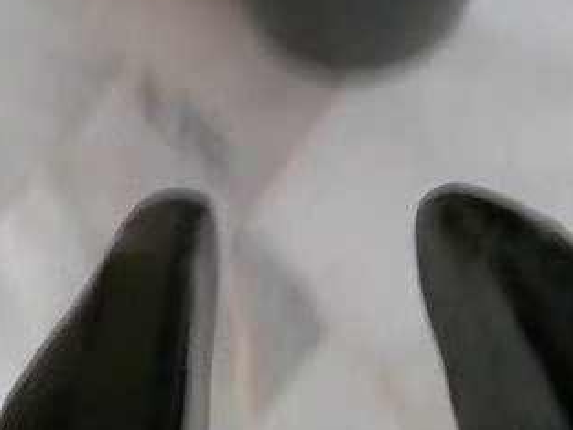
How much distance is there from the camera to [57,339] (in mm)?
68

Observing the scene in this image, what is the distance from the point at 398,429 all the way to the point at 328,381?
0.221ft

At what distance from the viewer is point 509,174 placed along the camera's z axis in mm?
655

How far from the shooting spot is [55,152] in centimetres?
72.7

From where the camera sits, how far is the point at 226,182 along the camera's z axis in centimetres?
69.1

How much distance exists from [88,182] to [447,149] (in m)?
0.34

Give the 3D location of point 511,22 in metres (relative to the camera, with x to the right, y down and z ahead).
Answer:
(0.202, -0.174, 0.675)

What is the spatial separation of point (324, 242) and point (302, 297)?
0.05 meters

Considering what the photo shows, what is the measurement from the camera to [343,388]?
25.29 inches

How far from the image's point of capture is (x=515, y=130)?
661 mm

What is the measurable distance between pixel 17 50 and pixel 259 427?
0.46 meters

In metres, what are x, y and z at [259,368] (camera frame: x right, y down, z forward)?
(-0.025, 0.134, 0.654)

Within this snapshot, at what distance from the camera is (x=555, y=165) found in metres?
0.65

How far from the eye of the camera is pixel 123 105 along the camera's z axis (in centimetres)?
72.7

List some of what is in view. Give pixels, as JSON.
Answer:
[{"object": "bin", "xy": [376, 11]}]
